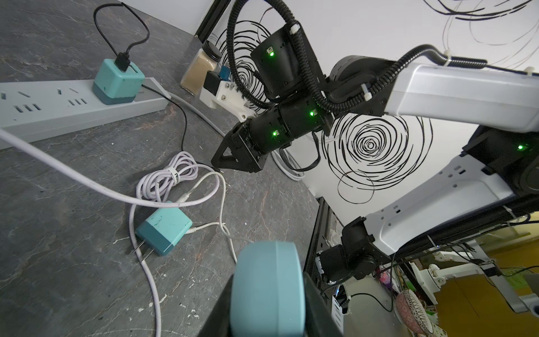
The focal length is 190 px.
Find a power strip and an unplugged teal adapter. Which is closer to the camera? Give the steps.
Power strip: at (45, 109), depth ≈ 18.7 cm
Unplugged teal adapter: at (165, 226), depth ≈ 21.1 cm
Comparison: 18.7 < 21.1
Answer: power strip
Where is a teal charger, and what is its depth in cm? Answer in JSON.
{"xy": [116, 84], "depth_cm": 22.1}
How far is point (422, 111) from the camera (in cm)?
21.3
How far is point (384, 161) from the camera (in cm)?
61.5
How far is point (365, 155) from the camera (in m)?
0.631
